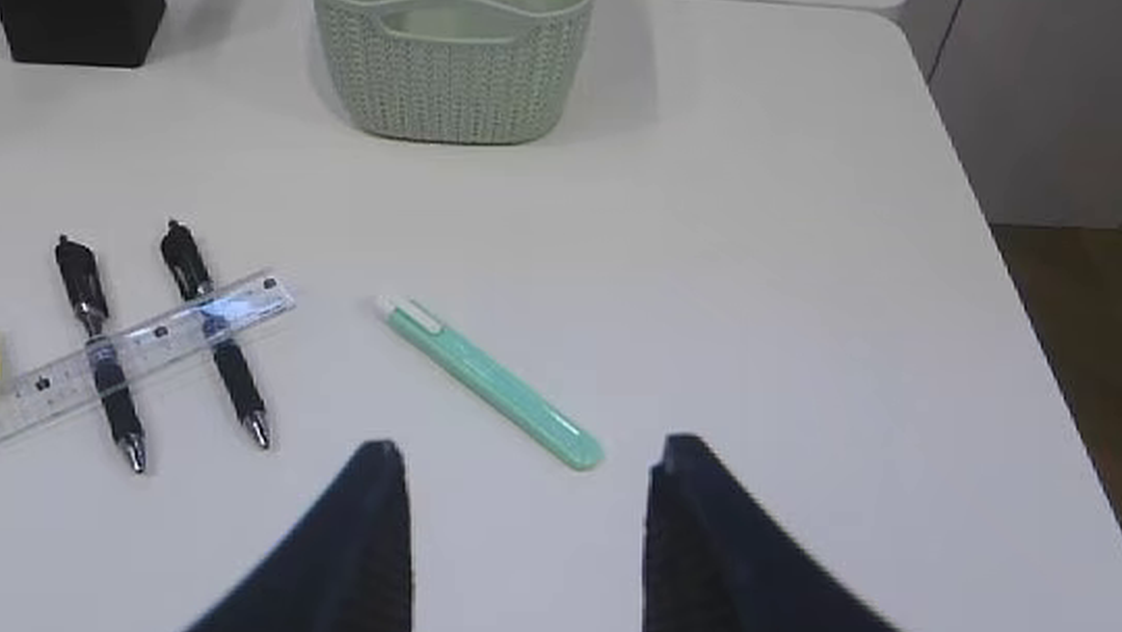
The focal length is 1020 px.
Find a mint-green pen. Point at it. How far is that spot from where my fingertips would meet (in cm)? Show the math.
Where the fingertips would meet: pixel (523, 467), depth ≈ 12.1 cm
Mint-green pen: pixel (491, 383), depth ≈ 44.3 cm
Forward = object depth - fingertip depth = 44.3 - 12.1 = 32.2 cm
Right of the fingertips ≈ -1.7 cm
Down from the fingertips ≈ 3.1 cm
Distance = √(forward² + right² + down²) = √(32.2² + (-1.7)² + 3.1²) = 32.4 cm
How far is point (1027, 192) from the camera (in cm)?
164.7
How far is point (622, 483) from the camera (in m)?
0.42
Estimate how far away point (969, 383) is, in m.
0.47
